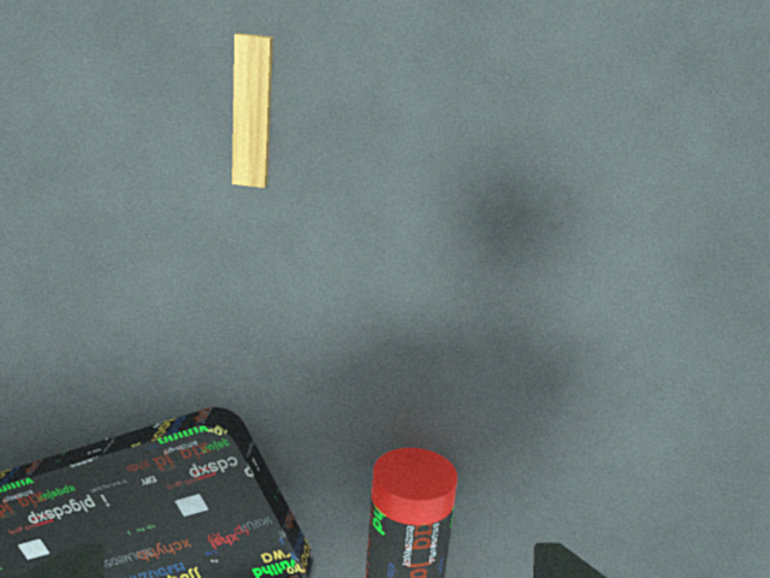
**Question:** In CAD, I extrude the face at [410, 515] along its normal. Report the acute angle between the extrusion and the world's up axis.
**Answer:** 1 degree

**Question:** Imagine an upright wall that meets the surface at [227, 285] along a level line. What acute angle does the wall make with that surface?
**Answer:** 90 degrees

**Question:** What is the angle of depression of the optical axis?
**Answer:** 66 degrees

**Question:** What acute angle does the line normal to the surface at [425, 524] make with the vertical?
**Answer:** 20 degrees

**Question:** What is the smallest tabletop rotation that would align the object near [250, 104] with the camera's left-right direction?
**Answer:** 84 degrees

